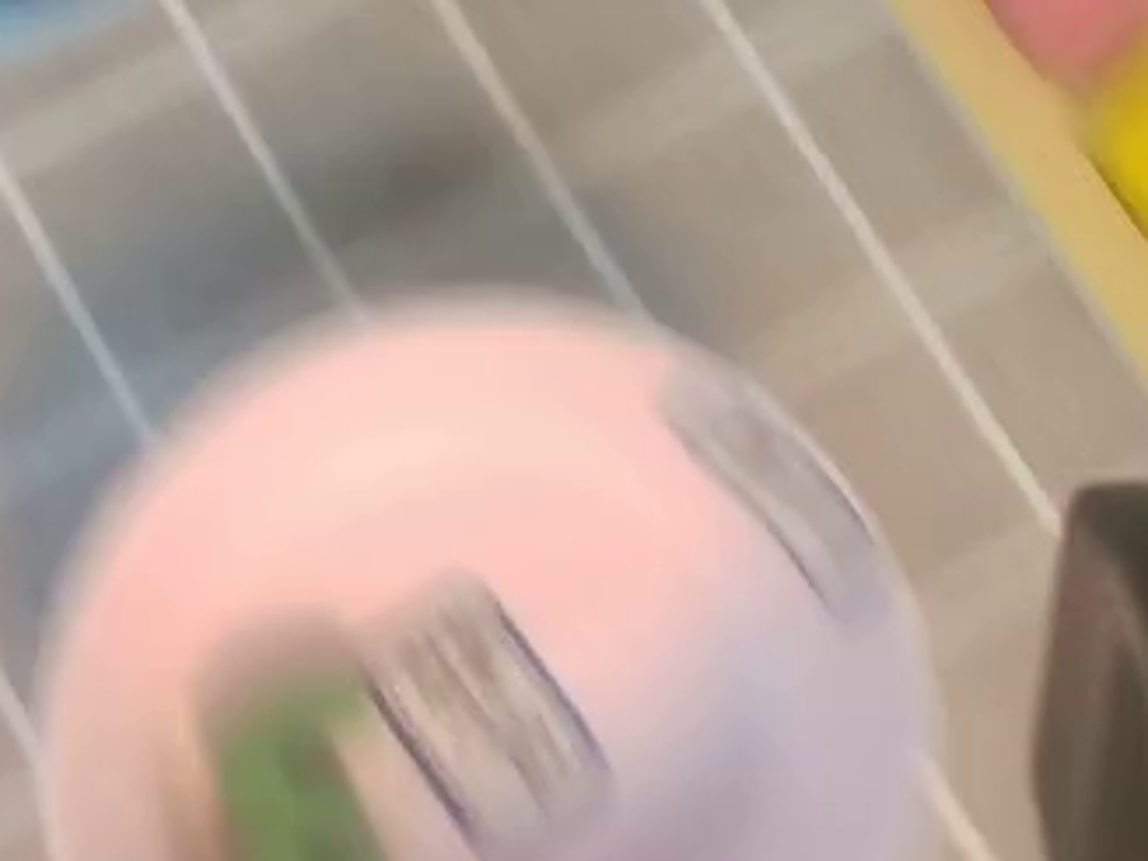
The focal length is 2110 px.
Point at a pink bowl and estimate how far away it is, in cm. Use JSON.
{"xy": [467, 530], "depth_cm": 33.9}
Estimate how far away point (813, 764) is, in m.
0.311
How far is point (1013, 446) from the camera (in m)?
0.348
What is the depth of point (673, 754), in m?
0.324
